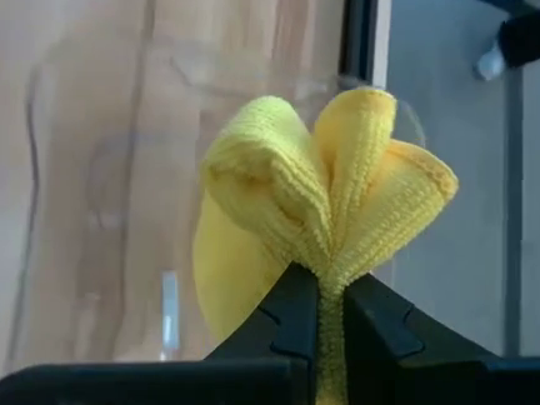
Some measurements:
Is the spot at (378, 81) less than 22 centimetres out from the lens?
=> no
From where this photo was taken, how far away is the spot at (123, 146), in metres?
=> 0.259
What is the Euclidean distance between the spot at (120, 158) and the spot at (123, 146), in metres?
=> 0.007
